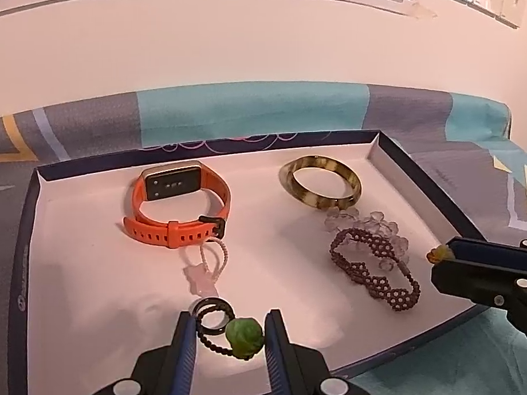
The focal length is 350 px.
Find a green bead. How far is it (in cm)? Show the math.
Position in the image: (243, 331)
Opposite edges: (237, 318), (253, 355)
Apparent size = sqrt((253 - 237)^2 + (355 - 318)^2) = 40 px
Actual size: about 1.4 cm
Depth = focal length * actual size / apparent size = 350 * 1.4 / 40 = 12.2 cm
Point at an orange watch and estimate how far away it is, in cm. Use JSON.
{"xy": [173, 178], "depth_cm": 24.2}
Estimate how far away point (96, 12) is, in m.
0.235
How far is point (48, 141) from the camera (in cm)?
27.4
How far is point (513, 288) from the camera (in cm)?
11.4
